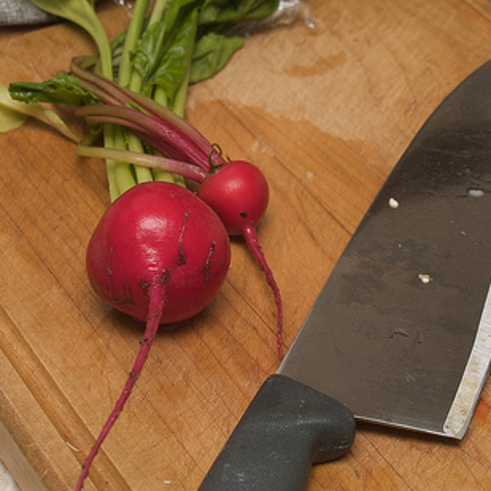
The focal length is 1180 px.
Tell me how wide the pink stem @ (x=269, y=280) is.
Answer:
The pink stem @ (x=269, y=280) has a width of 0.4 centimetres.
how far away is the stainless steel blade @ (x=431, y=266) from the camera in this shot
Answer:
In camera coordinates, the stainless steel blade @ (x=431, y=266) has a depth of 49.9 centimetres.
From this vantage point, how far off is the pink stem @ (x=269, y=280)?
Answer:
Along the camera's viewing axis, the pink stem @ (x=269, y=280) is 49.6 centimetres out.
